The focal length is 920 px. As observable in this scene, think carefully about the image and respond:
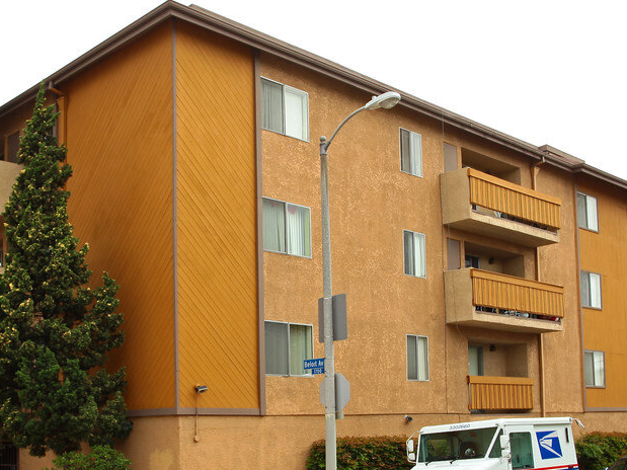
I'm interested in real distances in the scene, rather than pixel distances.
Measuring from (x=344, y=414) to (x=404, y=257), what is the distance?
5306 millimetres

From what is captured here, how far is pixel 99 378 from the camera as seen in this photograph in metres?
18.4

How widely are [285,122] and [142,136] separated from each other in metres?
3.68

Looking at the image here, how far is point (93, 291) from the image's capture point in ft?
64.4

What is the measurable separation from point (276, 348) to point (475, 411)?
26.1 feet

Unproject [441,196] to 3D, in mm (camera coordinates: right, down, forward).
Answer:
(3603, -1099, 26265)

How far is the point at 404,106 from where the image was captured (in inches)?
994

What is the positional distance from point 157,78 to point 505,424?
10224 millimetres

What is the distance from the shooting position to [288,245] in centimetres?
2136

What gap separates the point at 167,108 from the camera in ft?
63.6

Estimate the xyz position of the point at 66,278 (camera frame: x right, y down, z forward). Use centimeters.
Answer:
(-506, 88, 1851)

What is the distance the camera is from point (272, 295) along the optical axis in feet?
67.6

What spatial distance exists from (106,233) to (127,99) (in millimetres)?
3062

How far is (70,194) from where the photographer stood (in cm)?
2037

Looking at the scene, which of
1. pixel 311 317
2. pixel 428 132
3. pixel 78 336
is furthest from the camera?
pixel 428 132

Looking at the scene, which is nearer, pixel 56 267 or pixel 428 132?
pixel 56 267

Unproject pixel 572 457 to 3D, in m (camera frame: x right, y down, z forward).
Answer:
(5.50, 4.73, 19.66)

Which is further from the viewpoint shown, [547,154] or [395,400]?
[547,154]

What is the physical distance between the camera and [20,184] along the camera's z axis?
19.3 m

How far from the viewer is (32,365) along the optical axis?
17.9m

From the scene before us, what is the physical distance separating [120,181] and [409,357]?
890cm

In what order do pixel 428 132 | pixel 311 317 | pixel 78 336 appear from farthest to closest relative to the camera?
pixel 428 132 > pixel 311 317 > pixel 78 336
